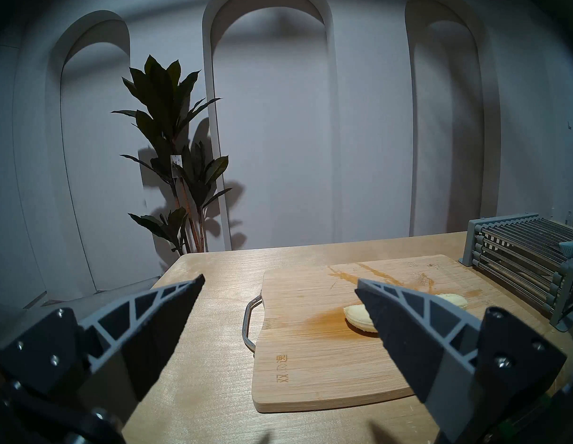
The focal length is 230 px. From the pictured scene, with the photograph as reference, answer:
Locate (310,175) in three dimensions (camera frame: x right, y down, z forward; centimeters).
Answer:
(17.3, -33.8, 164.6)

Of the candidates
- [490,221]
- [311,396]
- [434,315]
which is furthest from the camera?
[490,221]

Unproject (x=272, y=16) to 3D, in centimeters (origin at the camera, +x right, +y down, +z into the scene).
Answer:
(-9.5, -139.8, 135.5)

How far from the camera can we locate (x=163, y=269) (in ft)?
5.169

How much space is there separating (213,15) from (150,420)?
77.09 inches

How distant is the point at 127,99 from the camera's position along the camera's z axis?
142.9 cm

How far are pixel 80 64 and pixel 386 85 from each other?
2.253 metres

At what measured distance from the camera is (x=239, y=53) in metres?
1.417

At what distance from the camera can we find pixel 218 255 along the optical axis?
1.802 feet

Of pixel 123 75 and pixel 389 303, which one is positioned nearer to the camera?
pixel 389 303

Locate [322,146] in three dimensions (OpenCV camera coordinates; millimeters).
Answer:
(256, -531, 1596)

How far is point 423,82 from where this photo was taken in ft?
4.935

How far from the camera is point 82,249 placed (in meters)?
1.706

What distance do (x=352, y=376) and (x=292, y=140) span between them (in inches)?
61.06

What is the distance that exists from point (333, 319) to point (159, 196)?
4.914 feet

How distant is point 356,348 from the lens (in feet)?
0.781

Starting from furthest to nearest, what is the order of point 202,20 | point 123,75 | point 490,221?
point 123,75
point 202,20
point 490,221

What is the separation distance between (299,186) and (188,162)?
2.521ft

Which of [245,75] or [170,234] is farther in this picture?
[245,75]

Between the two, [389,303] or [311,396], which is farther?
[311,396]

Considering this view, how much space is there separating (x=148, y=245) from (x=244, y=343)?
1764 millimetres

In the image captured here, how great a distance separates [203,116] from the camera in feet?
4.359

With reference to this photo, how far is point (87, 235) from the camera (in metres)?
1.679
